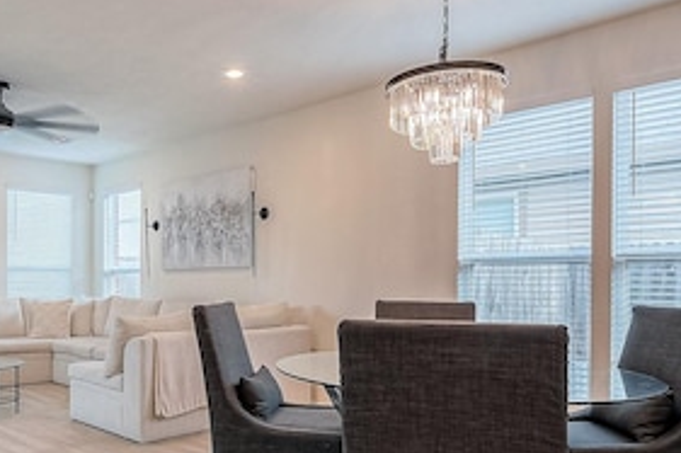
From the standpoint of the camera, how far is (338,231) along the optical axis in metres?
5.17

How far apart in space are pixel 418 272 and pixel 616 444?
2.31m

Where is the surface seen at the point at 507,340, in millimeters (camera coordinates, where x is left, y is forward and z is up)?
(-394, 1605, -292)

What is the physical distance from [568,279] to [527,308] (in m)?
0.31

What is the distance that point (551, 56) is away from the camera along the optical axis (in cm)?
430

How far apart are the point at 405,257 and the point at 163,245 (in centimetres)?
303

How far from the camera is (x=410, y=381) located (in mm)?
1643

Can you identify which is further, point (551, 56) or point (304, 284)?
point (304, 284)

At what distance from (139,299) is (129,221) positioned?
1.12 meters

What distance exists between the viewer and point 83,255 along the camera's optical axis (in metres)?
7.53

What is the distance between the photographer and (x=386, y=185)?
193 inches

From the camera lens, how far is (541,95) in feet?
14.1

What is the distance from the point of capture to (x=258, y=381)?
274cm

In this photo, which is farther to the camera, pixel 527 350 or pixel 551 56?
pixel 551 56

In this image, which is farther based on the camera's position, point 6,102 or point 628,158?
point 6,102

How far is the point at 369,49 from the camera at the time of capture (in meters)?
4.27

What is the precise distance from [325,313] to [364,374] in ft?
11.7

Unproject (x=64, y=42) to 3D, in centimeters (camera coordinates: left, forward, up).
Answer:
(179, 373, 118)

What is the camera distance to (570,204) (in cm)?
414

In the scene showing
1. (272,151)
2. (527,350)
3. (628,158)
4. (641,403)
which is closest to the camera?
(527,350)

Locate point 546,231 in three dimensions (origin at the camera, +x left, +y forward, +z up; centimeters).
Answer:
(-124, 420, -6)

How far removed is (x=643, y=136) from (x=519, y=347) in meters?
2.76

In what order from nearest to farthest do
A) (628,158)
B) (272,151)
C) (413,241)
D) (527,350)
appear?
(527,350) → (628,158) → (413,241) → (272,151)
